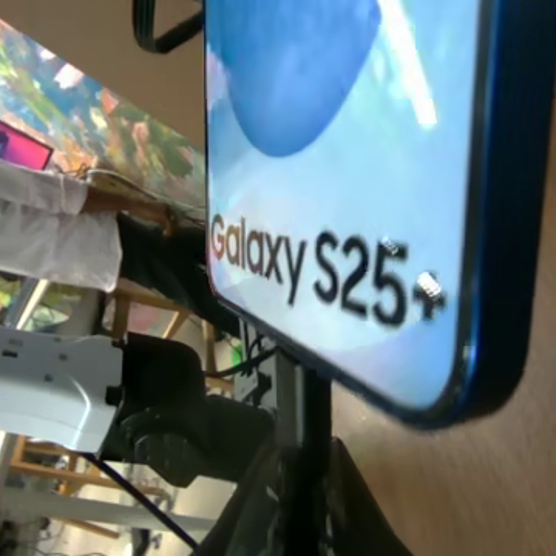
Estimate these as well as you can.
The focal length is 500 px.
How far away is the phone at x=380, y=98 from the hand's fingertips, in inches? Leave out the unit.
2.7
